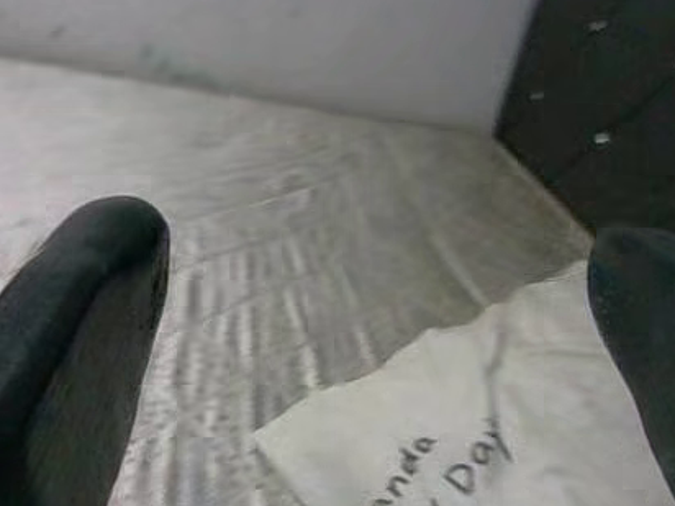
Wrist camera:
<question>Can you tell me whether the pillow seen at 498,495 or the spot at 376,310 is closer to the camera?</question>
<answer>the pillow seen at 498,495</answer>
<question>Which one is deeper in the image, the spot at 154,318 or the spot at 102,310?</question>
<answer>the spot at 154,318</answer>
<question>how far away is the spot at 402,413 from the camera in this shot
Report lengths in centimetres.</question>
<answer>54.6cm</answer>
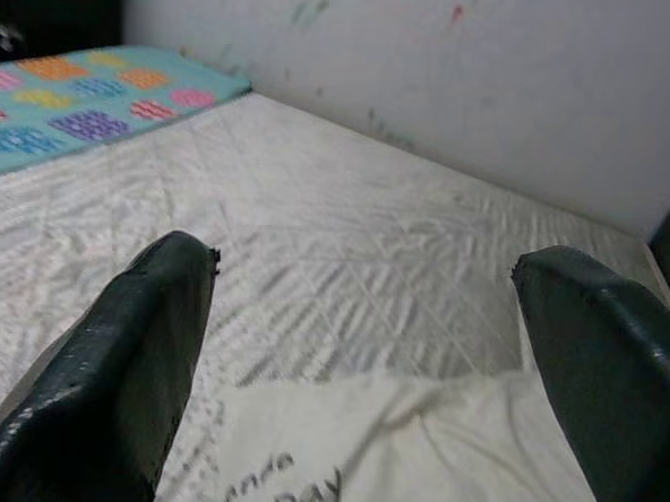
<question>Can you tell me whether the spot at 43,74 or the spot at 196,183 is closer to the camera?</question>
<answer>the spot at 196,183</answer>
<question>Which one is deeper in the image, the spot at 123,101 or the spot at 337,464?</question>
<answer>the spot at 123,101</answer>
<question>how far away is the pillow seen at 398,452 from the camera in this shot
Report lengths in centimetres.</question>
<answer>36.2cm</answer>
